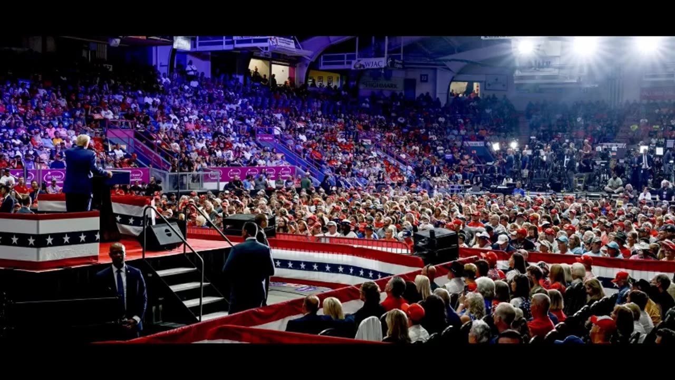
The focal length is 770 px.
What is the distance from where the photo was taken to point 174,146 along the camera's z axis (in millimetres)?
26281

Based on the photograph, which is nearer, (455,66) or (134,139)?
(134,139)

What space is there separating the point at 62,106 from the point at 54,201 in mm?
15751

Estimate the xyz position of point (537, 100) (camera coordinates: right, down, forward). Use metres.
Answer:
(11.87, -5.30, 45.62)

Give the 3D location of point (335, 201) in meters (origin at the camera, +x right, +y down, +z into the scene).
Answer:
(-0.05, 0.30, 20.30)

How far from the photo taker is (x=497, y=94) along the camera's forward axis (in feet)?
155

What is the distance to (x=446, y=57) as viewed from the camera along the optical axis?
145 ft

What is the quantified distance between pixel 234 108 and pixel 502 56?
61.9ft

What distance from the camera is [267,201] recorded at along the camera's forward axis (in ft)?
65.0

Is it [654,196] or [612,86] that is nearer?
[654,196]

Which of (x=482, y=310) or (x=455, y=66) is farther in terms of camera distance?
(x=455, y=66)

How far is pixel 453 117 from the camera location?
43.6m

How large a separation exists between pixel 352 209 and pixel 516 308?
36.3 ft

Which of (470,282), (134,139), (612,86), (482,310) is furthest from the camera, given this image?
(612,86)

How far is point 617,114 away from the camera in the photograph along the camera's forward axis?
135 ft

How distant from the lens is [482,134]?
4200 centimetres

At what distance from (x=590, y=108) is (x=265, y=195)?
26.0 m

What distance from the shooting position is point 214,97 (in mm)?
33188

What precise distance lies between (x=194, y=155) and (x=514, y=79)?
2055 cm

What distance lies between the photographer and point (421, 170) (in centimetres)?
3622

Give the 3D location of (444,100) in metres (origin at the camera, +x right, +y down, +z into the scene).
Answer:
(6.36, -5.32, 45.78)

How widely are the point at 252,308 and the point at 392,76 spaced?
3853cm

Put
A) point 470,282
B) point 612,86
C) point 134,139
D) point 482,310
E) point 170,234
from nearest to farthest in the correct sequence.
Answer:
point 482,310 < point 470,282 < point 170,234 < point 134,139 < point 612,86
